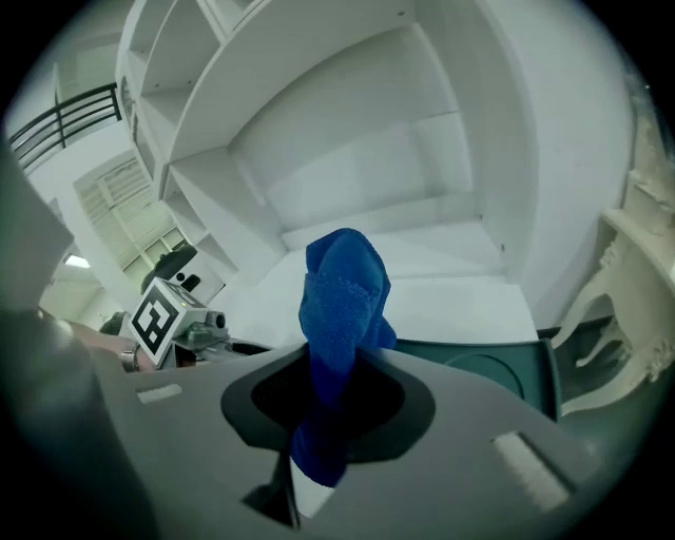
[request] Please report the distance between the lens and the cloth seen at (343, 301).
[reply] approx. 8.7 cm
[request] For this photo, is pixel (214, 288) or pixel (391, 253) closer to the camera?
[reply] pixel (391, 253)
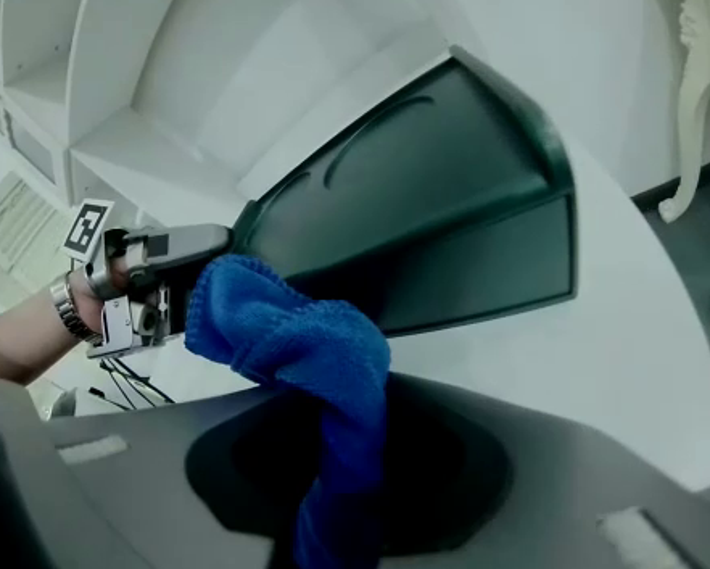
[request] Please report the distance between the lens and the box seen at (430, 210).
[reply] approx. 7.1 cm
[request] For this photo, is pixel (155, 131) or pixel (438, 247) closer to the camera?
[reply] pixel (438, 247)
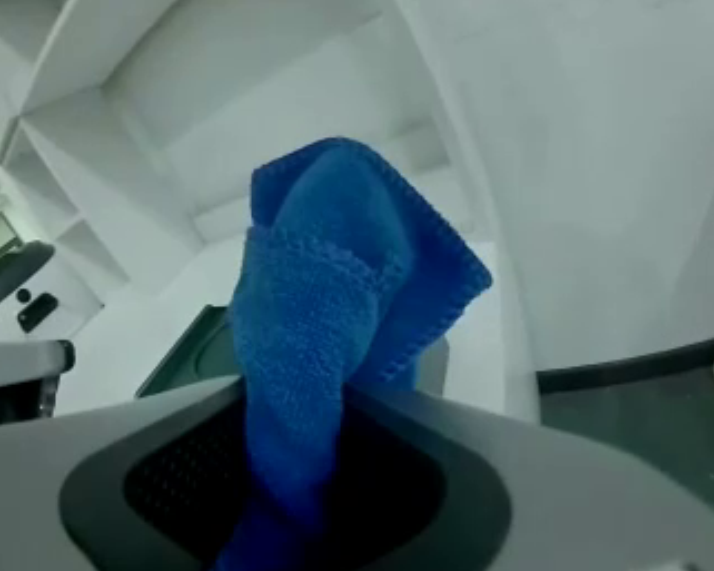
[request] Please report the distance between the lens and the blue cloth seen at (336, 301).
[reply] approx. 8.9 cm
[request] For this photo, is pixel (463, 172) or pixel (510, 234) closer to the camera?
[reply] pixel (463, 172)
